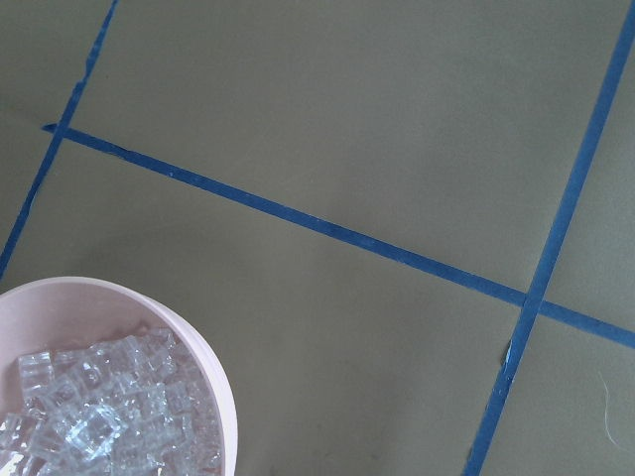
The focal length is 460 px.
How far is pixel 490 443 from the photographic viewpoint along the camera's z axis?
31.0 cm

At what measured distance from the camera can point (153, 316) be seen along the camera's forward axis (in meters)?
0.331

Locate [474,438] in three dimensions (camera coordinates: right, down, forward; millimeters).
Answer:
(106, 138, 312)

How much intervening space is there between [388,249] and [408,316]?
50 mm

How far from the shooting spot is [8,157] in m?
0.399

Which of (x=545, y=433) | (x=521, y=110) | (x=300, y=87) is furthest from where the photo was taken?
(x=300, y=87)

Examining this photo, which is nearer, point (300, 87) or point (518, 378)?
point (518, 378)

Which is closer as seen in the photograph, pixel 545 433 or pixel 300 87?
pixel 545 433

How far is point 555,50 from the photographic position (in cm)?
33.6

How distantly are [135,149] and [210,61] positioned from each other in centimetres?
9.5

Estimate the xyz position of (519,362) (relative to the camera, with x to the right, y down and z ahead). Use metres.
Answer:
(0.137, 0.086, 0.313)

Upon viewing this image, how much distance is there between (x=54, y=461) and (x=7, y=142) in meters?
0.271

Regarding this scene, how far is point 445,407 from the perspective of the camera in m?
0.317

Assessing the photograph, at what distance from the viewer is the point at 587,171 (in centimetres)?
32.2

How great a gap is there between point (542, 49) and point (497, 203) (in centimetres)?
12.1

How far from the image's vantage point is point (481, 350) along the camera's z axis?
31.8cm

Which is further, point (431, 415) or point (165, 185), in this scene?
point (165, 185)

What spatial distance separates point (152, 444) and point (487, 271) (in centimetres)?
25.3

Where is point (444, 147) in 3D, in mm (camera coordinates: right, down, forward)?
(93, -66, 340)

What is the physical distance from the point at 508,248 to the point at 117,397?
282mm

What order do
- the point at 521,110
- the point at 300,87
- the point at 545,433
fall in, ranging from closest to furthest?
the point at 545,433 < the point at 521,110 < the point at 300,87

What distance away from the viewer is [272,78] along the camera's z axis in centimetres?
36.8

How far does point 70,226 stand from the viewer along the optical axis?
1.248 feet
